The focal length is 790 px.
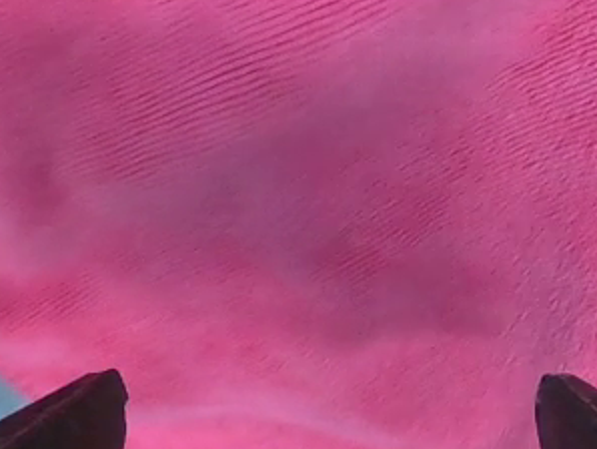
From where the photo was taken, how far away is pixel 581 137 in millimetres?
137

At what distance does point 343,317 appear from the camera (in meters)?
0.17

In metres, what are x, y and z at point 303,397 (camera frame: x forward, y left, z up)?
(0.176, -0.001, -0.039)

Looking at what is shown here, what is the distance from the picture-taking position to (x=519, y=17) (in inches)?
5.11

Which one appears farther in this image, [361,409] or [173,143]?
[361,409]

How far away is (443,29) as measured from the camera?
13.0cm

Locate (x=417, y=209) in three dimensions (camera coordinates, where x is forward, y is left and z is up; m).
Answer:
(0.150, -0.023, 0.003)

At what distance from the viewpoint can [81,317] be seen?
0.18 meters

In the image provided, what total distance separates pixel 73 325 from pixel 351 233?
0.07m

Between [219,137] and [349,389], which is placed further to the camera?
[349,389]

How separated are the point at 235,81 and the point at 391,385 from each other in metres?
0.07

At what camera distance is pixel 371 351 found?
168 millimetres

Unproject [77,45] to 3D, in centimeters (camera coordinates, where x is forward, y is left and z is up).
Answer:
(14.1, 3.8, 3.0)

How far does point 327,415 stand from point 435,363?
2.9 centimetres

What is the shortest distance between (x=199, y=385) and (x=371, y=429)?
4.1cm

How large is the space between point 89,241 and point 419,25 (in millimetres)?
80

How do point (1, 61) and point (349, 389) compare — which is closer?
point (1, 61)

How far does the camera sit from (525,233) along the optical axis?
5.79 inches

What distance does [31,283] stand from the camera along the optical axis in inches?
6.80

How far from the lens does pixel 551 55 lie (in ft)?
0.43
